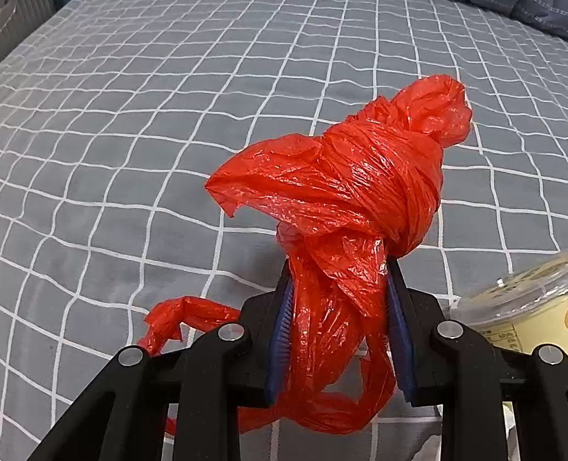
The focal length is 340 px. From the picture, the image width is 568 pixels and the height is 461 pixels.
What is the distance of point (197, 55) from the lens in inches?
13.72

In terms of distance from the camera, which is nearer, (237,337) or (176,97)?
(237,337)

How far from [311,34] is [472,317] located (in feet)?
1.235

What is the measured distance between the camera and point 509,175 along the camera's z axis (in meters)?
0.229

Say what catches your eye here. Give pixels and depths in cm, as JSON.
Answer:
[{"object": "knotted red plastic bag", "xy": [352, 192], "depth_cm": 10.0}]

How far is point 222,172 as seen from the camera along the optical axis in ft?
0.342

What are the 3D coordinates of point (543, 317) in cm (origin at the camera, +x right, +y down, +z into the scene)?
(10.5, 4.1, 10.6)

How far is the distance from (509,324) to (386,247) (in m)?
0.070

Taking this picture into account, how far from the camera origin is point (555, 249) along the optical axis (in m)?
0.189

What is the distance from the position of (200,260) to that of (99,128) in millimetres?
186

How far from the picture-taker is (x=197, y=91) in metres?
0.304

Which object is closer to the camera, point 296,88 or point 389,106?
point 389,106

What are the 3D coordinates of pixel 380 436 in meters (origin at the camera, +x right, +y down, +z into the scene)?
(0.044, 0.106, 0.143)

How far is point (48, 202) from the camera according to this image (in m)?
0.233

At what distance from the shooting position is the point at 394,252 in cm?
11.1

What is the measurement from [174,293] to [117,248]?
5.6cm

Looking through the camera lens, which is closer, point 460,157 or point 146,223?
point 146,223

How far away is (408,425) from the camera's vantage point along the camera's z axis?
0.146 meters
